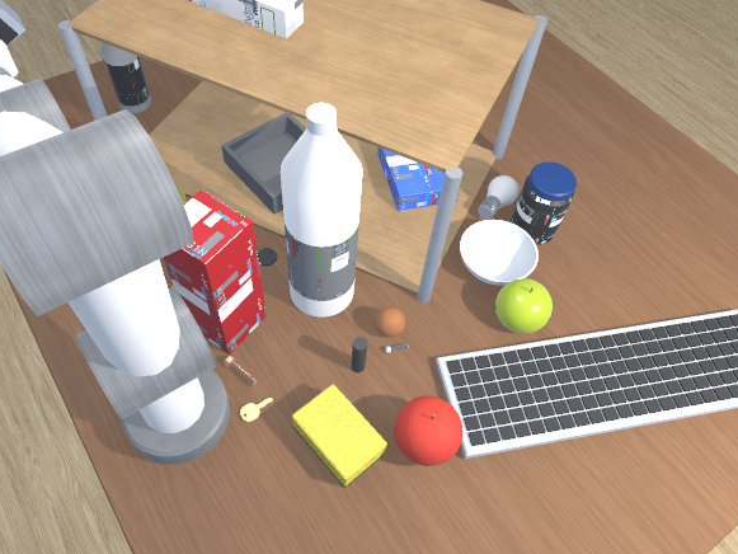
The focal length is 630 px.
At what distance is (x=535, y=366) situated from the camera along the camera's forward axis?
2.624 feet

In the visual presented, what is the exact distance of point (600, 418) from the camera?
76.5 centimetres

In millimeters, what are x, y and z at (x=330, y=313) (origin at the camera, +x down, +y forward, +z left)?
(48, 837, 51)

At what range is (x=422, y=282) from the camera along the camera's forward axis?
32.63 inches

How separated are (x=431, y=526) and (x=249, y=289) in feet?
1.121

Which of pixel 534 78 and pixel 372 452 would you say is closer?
pixel 372 452

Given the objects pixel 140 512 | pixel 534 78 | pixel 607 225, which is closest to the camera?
pixel 140 512

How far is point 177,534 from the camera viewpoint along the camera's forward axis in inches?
26.62

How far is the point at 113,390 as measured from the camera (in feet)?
1.845

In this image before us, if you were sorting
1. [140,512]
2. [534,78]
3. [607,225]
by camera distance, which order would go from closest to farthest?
[140,512], [607,225], [534,78]

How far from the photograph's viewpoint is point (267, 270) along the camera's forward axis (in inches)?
34.62

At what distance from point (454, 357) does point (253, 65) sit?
433 millimetres

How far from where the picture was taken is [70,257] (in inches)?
13.52

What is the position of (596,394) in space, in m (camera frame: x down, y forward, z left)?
(0.145, 0.783, -0.281)

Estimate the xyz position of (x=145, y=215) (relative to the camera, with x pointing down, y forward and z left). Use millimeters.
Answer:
(-35, 357, 127)

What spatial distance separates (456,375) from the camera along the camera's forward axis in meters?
0.786

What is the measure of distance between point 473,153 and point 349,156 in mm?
426

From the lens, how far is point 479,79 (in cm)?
75.6

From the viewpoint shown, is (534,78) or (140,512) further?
(534,78)

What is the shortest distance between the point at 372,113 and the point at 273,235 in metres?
0.277

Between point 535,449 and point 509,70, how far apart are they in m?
0.457

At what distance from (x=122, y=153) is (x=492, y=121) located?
2.725ft
